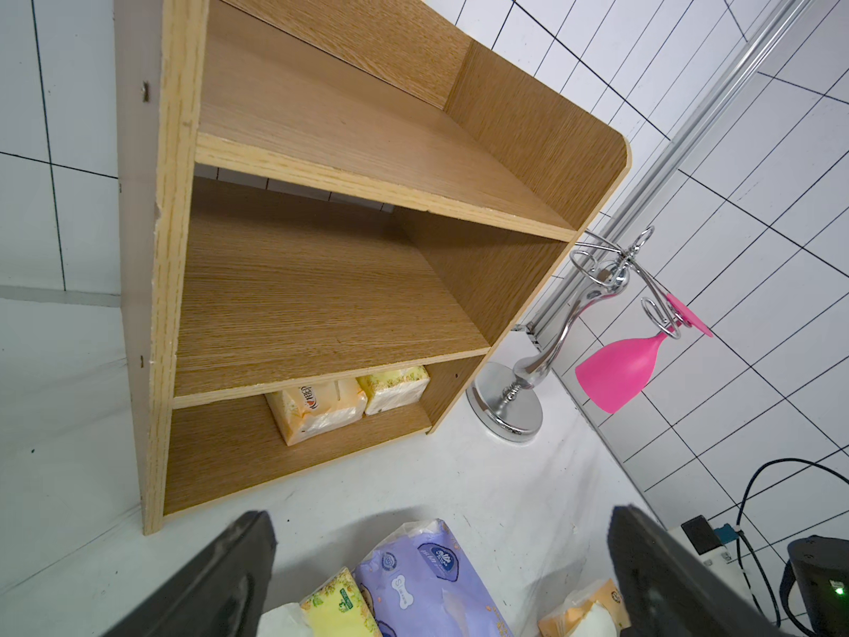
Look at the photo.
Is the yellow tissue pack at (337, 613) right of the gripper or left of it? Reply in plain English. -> Easy: left.
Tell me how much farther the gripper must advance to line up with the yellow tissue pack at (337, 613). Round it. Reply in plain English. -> Looks like 9 cm.
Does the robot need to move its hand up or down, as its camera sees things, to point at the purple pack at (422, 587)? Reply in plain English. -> Shift down.
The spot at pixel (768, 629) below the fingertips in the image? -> Yes.
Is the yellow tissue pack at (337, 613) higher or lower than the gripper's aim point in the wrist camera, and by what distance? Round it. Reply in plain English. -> Shift 22 cm down to line up.
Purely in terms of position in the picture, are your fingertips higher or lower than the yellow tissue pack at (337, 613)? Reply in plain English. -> In the picture, the fingertips appear higher than the yellow tissue pack at (337, 613).
